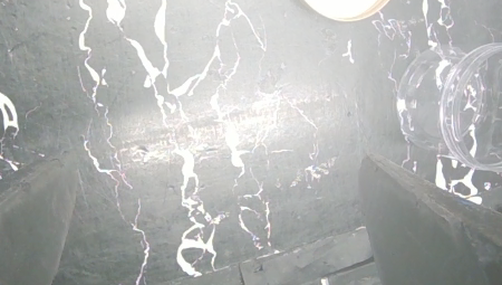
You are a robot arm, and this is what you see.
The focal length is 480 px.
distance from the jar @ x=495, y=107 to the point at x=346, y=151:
5.3 inches
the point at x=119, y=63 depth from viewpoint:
11.3 inches
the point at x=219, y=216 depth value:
13.0 inches
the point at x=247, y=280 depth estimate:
13.8 inches
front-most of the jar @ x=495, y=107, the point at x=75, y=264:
The point at x=75, y=264
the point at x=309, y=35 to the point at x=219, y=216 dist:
5.4 inches
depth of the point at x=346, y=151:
13.9 inches
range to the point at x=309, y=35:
12.7 inches
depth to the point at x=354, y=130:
13.8 inches
